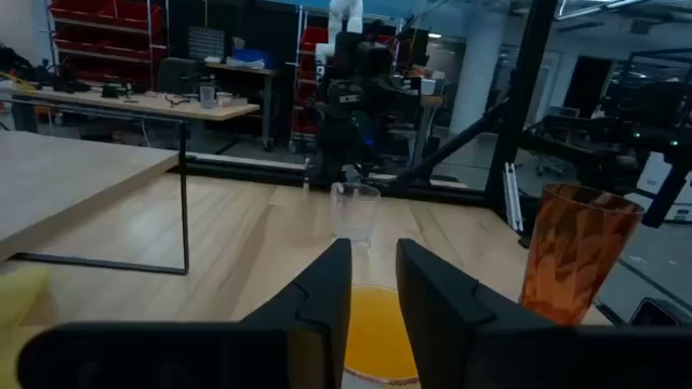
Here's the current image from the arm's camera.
Question: Is it more than 1.9 metres from the camera to the spot at pixel 288,110? (Y/N)
Answer: Y

Question: the depth at the spot at pixel 239,132? Measure in m.
Answer: roughly 4.31 metres

Question: What depth would a depth sensor at the camera report for the spot at pixel 487,56? Measure in m.
Answer: roughly 4.49 metres

Question: Report the depth value at the spot at pixel 91,64. Measure in m.
Answer: roughly 3.86 metres

Question: Along the viewing direction, how far away is the spot at pixel 240,149? Measure in m.
Answer: roughly 3.86 metres

Question: camera to the spot at pixel 100,22 distance pls
Measure in m.
Answer: roughly 3.76 metres

